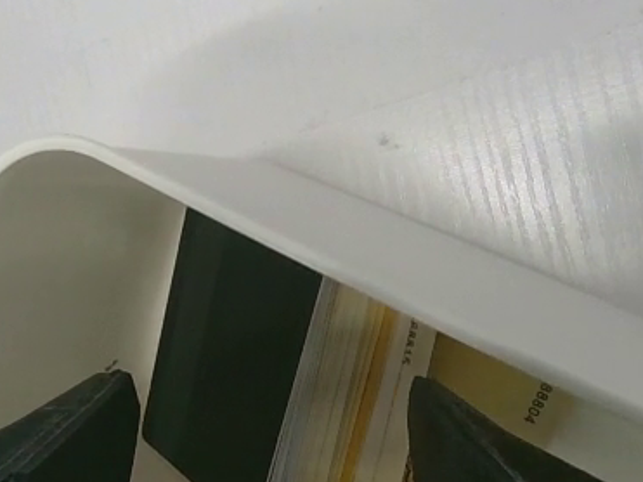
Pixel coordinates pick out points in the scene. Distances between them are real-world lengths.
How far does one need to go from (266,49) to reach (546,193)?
0.086 meters

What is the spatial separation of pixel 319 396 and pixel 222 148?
0.255 ft

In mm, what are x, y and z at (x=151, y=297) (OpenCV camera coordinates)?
(-52, 17, 204)

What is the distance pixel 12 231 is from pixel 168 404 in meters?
0.069

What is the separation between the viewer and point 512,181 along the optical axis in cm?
17.3

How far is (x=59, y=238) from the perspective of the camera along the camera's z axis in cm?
16.8

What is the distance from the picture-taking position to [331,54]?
0.189 metres

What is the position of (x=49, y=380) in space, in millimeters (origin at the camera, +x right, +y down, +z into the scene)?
(-73, 37, 175)

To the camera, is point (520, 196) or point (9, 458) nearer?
point (9, 458)

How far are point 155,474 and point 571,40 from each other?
0.518 ft

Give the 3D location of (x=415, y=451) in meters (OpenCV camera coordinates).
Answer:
(0.019, 0.042, 0.133)

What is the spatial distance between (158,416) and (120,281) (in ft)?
0.136

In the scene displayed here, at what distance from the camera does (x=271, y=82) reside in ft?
0.644

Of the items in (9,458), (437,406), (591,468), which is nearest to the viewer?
(9,458)

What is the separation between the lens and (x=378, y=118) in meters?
0.185

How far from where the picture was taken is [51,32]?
22.6 centimetres

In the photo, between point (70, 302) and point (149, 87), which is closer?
point (70, 302)

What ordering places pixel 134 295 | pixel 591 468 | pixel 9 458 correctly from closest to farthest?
pixel 9 458, pixel 591 468, pixel 134 295

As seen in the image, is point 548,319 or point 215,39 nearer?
point 548,319

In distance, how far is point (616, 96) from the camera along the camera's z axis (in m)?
0.163

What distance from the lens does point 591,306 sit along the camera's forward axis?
0.506ft

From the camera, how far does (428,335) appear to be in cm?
17.8

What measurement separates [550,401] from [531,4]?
0.097 m
